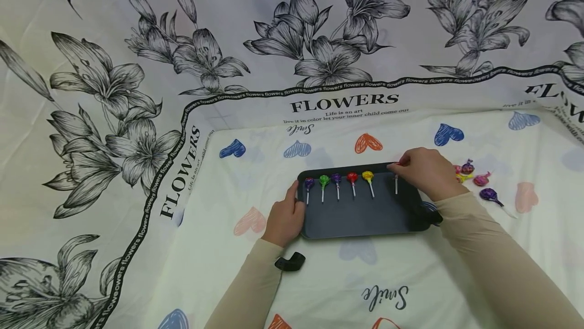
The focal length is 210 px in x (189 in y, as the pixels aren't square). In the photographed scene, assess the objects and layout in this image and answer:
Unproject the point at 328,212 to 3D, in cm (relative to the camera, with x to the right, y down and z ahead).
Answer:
(7.2, 12.5, 50.7)

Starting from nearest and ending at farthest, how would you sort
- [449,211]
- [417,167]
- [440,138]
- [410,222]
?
[449,211] < [417,167] < [410,222] < [440,138]

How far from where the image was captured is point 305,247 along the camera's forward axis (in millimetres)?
470

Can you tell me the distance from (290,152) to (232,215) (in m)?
0.248

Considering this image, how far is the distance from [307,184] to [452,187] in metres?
0.297

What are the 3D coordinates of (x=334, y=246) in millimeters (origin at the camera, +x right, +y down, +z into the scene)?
(80, 198, 463)

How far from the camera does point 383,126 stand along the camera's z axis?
638 millimetres

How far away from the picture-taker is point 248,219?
0.522m

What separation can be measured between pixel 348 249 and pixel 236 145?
455mm

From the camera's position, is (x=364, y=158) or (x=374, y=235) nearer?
(x=374, y=235)

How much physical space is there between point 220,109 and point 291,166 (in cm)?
28.7

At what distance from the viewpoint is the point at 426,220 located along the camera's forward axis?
432mm

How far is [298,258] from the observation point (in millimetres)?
435

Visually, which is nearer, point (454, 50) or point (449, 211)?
point (449, 211)

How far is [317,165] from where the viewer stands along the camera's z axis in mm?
600

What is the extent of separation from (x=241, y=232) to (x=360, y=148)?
40.1 centimetres

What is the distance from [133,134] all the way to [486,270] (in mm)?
680

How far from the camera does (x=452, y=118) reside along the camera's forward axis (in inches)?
24.52

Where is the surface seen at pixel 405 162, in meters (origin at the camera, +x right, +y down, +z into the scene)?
(0.238, -0.004, 0.476)

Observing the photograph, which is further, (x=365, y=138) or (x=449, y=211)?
(x=365, y=138)

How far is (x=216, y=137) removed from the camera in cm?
71.6

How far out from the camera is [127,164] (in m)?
0.428

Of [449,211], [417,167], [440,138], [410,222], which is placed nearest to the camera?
[449,211]
